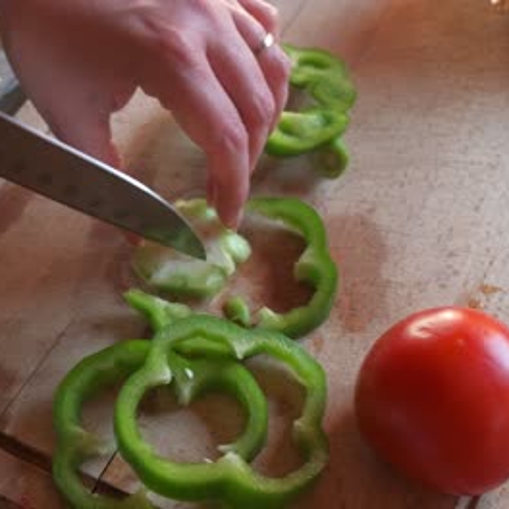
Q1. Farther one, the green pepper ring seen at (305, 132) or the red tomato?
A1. The green pepper ring

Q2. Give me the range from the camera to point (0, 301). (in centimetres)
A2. 72.2 cm

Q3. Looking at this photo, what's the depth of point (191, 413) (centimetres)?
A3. 69.0 cm

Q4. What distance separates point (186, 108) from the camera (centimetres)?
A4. 69.5 cm

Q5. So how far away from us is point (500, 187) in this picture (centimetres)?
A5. 74.7 cm

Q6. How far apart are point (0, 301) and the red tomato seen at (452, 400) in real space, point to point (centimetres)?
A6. 21.5 cm

